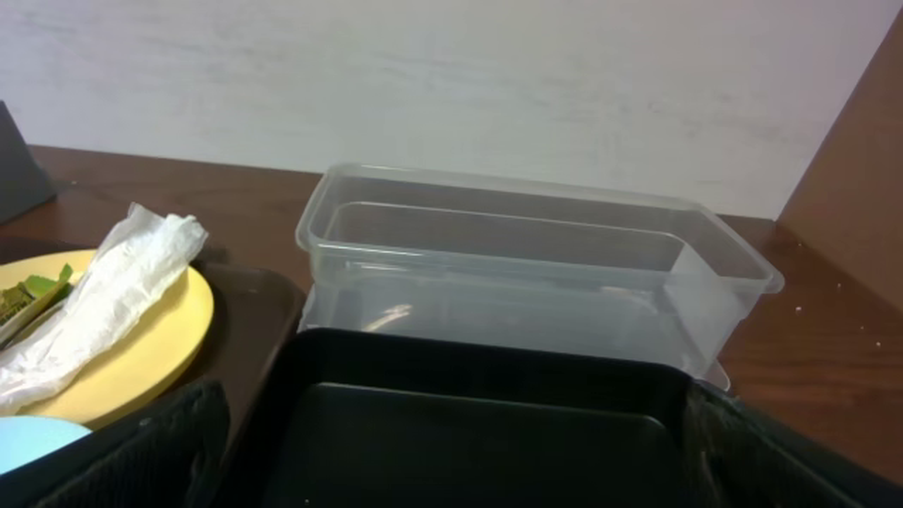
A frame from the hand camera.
**How much do the fingers need to go left or right to get in line with the light blue bowl seen at (35, 436) in millimeters? Count right as positive.**
-186

**Gripper-frame vertical error to the light blue bowl seen at (35, 436) in millimeters? Positive means up.**
-90

**From this vantage point, how far off is the light blue bowl seen at (35, 436) in millimeters?**
205

